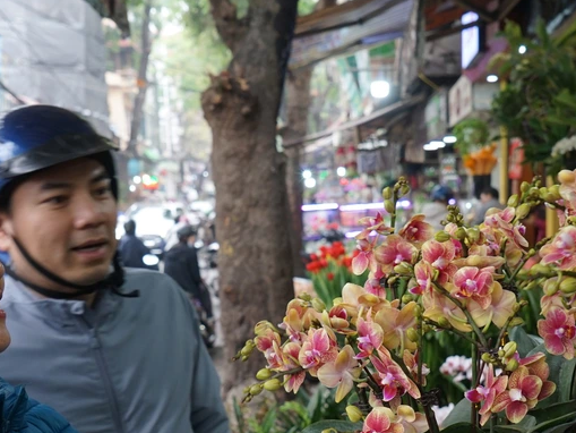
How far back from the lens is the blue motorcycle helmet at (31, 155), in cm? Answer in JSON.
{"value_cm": 145.4}
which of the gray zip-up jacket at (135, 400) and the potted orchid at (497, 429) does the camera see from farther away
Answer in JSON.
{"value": "gray zip-up jacket"}
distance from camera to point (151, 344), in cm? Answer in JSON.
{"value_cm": 158.2}
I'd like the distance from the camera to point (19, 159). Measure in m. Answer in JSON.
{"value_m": 1.453}
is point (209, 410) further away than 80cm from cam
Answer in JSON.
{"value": true}
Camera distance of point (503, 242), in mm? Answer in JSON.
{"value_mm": 1006}
